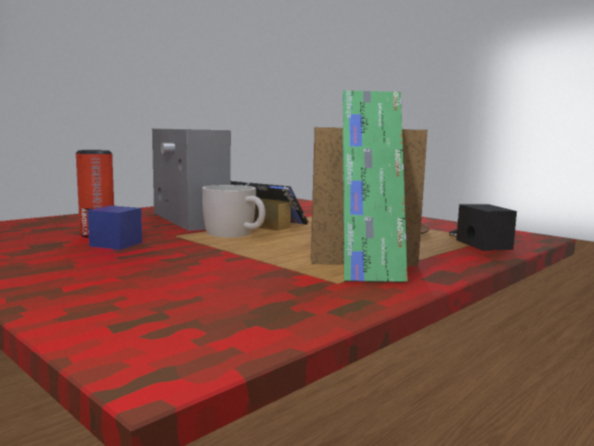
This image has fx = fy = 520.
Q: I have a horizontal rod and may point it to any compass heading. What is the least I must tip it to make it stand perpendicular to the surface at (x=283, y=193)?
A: 41°
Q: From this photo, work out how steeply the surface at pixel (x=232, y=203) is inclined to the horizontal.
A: 89°
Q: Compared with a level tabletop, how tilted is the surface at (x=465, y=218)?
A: 90°
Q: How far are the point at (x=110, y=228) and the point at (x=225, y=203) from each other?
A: 0.174 metres
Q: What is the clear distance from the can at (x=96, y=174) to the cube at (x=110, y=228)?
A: 0.018 metres
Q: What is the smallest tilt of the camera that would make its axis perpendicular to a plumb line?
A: 10°
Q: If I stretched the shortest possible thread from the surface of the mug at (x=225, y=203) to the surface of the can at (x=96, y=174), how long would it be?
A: 0.137 metres
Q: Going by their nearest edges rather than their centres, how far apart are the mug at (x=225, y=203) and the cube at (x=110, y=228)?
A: 0.103 metres
